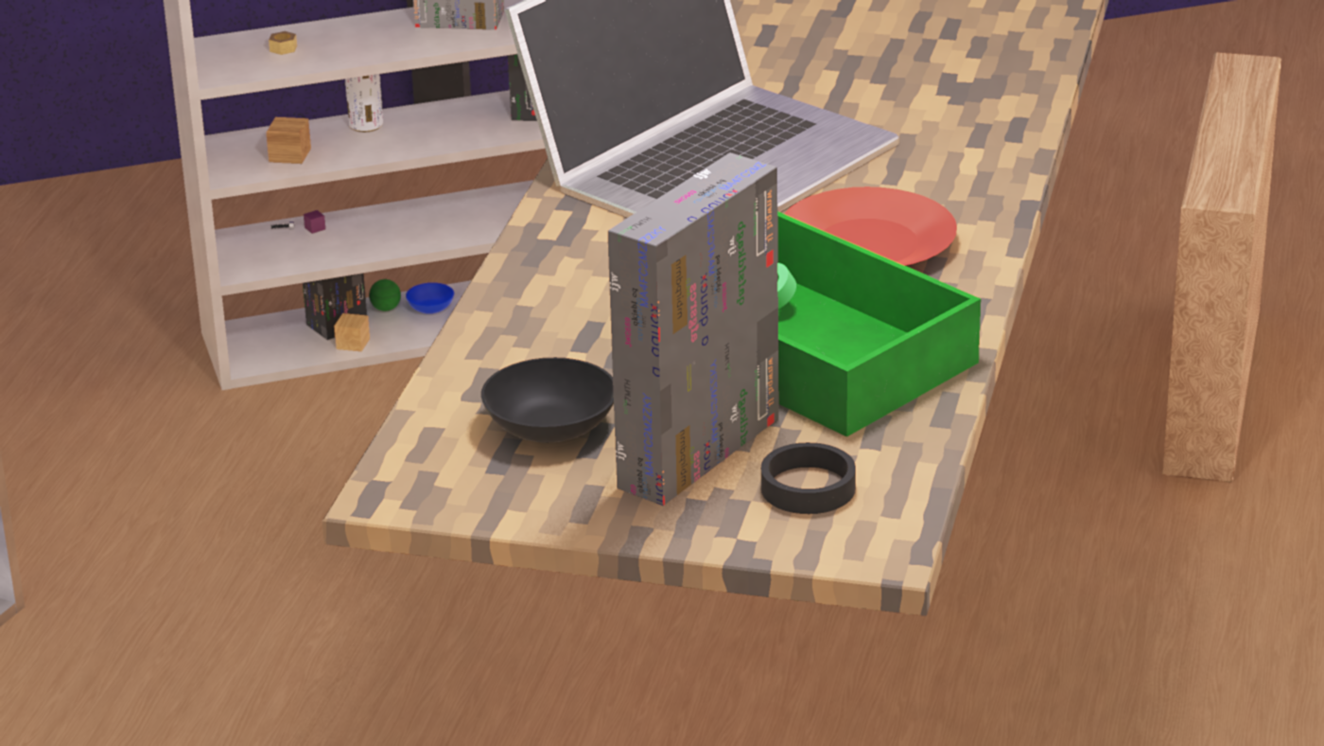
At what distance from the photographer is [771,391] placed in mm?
2998

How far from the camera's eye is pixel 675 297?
2.804 m

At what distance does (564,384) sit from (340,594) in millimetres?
1294

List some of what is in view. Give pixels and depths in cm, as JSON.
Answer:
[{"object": "bowl", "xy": [548, 398], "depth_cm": 305.8}, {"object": "box", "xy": [694, 326], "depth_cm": 284.6}]

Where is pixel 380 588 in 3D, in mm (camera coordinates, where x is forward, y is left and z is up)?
(4280, 396, -303)

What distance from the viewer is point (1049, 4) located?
3898 millimetres

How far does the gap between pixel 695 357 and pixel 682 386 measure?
31mm

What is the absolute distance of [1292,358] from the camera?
477.4 centimetres

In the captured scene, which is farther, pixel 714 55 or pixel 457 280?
pixel 457 280

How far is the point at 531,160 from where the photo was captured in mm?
5444

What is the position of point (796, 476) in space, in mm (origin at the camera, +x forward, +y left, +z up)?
(2933, -130, -100)

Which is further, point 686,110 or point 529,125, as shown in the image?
point 529,125

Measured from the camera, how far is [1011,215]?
3394mm

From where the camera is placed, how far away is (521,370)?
10.029ft

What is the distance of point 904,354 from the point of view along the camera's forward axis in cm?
301.5

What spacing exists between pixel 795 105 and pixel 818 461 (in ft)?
2.609

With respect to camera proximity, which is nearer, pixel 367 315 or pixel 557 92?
pixel 557 92

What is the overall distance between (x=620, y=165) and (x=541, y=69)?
0.492ft
